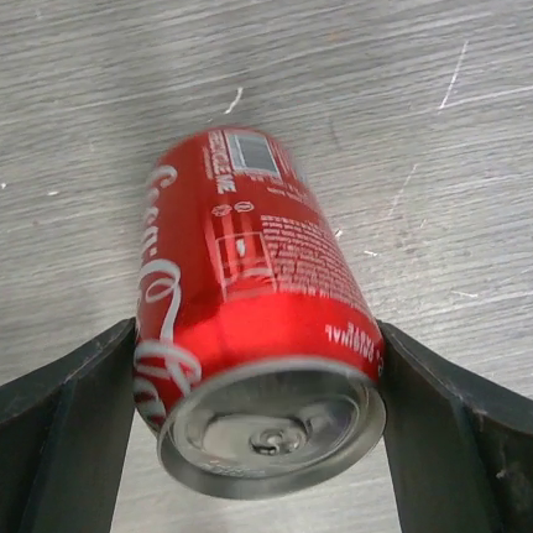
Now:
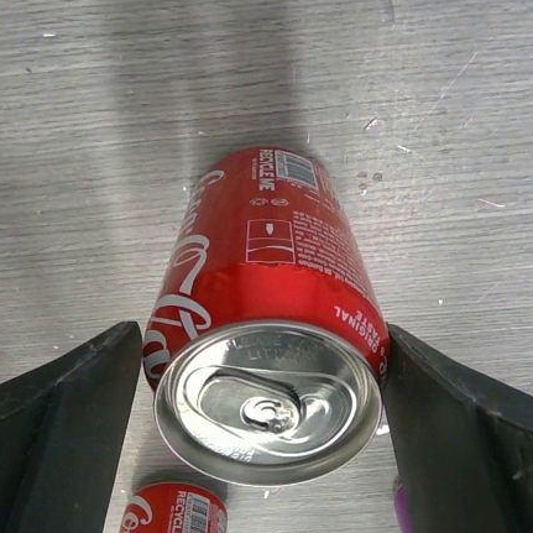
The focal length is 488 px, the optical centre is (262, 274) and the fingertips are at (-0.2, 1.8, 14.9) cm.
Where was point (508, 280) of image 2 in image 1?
[503, 368]
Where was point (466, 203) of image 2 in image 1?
[441, 296]
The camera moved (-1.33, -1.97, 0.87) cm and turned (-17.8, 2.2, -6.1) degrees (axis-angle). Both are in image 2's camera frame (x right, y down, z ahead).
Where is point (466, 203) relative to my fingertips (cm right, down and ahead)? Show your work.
Same point in image 1: (441, 296)
Lens distortion: small
Without the rotation = (441, 296) rotated by (17.8, -2.2, 6.1) degrees = (430, 161)
Shift in y = 161 − 203 = -42 px
Pixels from centre = 161 − 274 = -113 px
Depth = (focal length × move down − pixels from centre × move ahead) / shift = (488 × (-1.97) − (-113) × 0.87) / (-42) = (-961.36 − (-98.31)) / (-42) = -863.05 / (-42) = 20.5 cm
Right of the camera = (x − centre x) × depth / focal length = (466 − 262) × 20.5 / 488 = 8.6 cm
Down from the camera = (y − centre y) × depth / focal length = (203 − 274) × 20.5 / 488 = -3.0 cm
Offset = (right, down, depth) − fingertips = (8.6, -3.0, 20.5) − (-0.2, 1.8, 14.9) = (8.8, -4.8, 5.6) cm
Between the fingers? no
